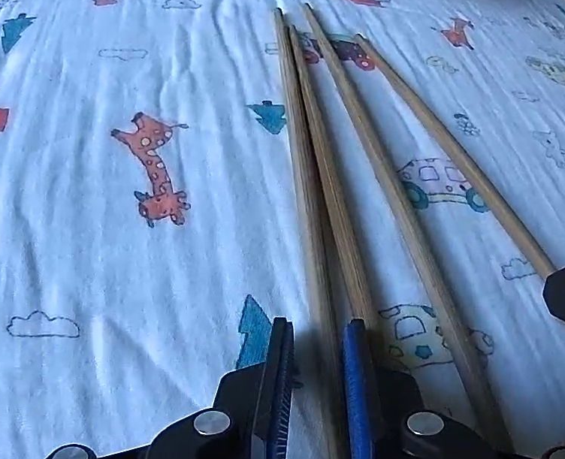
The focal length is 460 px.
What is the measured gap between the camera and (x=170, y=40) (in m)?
0.201

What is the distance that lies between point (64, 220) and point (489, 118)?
0.653 ft

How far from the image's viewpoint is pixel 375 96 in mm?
203

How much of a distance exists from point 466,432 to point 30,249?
12.9 cm

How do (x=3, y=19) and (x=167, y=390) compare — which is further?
(x=3, y=19)

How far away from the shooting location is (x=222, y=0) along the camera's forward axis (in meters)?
0.230

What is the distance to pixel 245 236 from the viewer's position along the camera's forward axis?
0.489 ft

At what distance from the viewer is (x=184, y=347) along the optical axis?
0.407 ft

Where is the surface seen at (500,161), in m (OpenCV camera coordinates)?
(0.101, -0.031, 0.196)

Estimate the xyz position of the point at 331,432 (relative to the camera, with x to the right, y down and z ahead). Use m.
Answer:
(0.012, 0.055, 0.116)

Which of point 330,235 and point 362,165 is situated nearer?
point 330,235

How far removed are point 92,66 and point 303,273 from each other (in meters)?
0.129

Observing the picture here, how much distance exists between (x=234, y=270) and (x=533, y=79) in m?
0.233

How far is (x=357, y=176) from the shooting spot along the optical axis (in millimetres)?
171

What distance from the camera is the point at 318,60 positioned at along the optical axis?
0.692 feet

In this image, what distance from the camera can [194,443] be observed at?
0.244ft

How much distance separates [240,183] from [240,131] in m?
0.026

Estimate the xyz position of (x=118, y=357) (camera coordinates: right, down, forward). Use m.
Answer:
(-0.045, 0.035, 0.119)

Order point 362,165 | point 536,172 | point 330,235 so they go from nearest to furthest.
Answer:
1. point 330,235
2. point 362,165
3. point 536,172

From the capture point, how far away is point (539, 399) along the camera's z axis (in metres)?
0.131

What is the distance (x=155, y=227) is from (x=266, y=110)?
0.070 metres

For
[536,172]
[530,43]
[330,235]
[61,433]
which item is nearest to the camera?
[61,433]

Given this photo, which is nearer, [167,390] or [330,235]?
[167,390]
